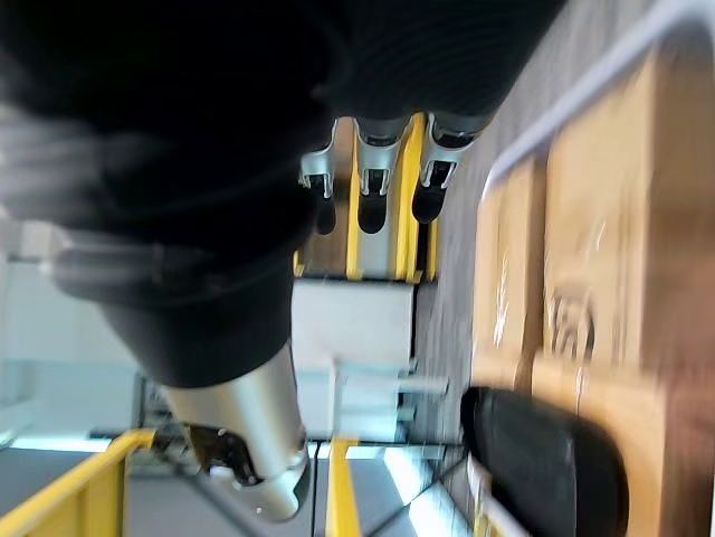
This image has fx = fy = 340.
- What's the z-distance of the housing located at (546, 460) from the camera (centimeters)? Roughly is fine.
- Approximately 32 cm.
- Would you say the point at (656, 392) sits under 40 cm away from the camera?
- yes
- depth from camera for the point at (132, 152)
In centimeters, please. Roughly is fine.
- I'd estimate 5 cm.
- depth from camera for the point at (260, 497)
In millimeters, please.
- It's 107 mm away.
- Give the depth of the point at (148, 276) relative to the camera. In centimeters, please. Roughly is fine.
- It's 6 cm away.
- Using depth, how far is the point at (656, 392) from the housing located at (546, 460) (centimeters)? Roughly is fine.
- Roughly 11 cm.
